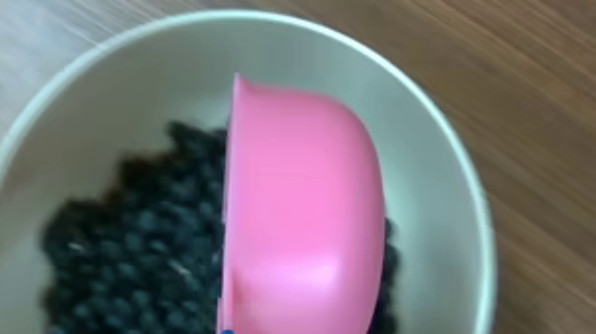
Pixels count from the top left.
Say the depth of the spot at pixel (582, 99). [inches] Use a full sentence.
The camera is separated from the spot at pixel (582, 99) by 12.7 inches.
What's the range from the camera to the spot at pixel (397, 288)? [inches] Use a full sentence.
The depth at the spot at pixel (397, 288) is 10.1 inches.
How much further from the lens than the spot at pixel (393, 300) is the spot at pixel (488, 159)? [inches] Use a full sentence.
Along the viewing axis, the spot at pixel (488, 159) lies beyond the spot at pixel (393, 300) by 2.4 inches.
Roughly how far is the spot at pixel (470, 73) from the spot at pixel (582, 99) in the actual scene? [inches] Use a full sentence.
Taking depth into account, the spot at pixel (470, 73) and the spot at pixel (582, 99) are 2.1 inches apart.
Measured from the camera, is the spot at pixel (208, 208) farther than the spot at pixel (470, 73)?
No
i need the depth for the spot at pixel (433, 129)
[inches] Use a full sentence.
The distance between the camera and the spot at pixel (433, 129) comes out to 8.5 inches.
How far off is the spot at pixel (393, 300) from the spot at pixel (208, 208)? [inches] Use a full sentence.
Measured in 3D, the distance from the spot at pixel (208, 208) to the spot at pixel (393, 300) is 3.2 inches.
